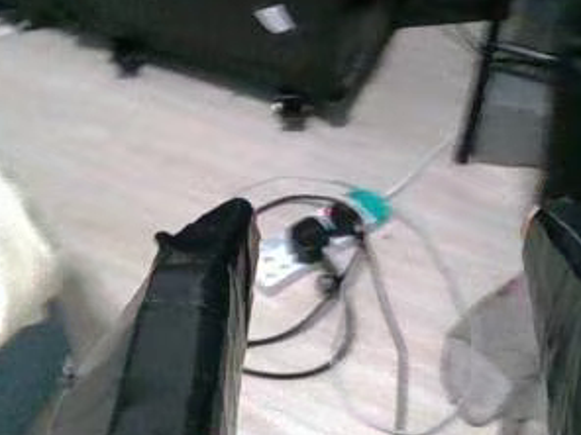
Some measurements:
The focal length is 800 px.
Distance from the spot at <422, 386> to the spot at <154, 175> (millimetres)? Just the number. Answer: 433
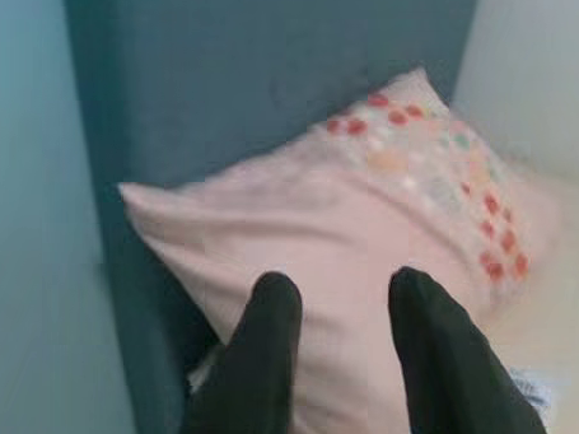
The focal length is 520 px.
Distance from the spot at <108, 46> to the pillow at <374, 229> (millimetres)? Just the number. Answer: 314
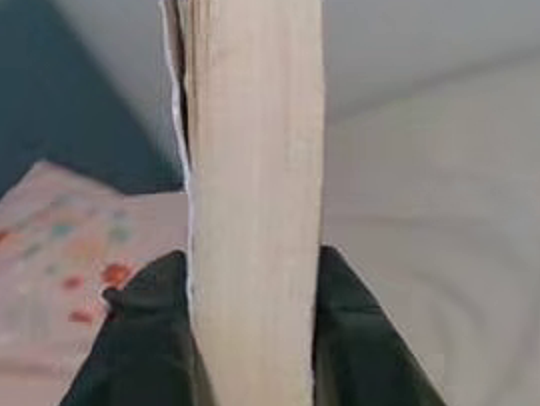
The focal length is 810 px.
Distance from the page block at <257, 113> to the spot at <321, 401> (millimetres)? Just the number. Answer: 33
